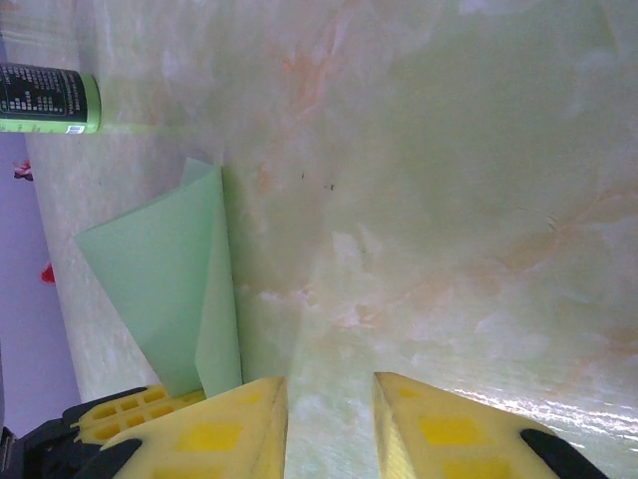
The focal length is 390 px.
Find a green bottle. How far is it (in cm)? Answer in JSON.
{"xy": [43, 100], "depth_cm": 29.0}
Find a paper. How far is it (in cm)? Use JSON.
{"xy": [158, 258], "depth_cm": 19.4}
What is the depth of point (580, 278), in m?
0.10
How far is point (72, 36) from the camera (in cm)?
34.3
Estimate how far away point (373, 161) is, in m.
0.14
